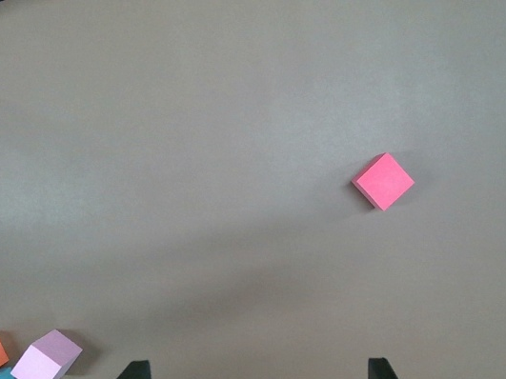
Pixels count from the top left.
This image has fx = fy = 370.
Query: Suppose a fan blew on the pink block @ (x=383, y=180) from the side that faces away from the centre of the picture. Which way would it get pushed, left or right?
Result: Left.
Query: To back away from the pink block @ (x=383, y=180), should the gripper move toward the right or left side of the image?
Result: Left.
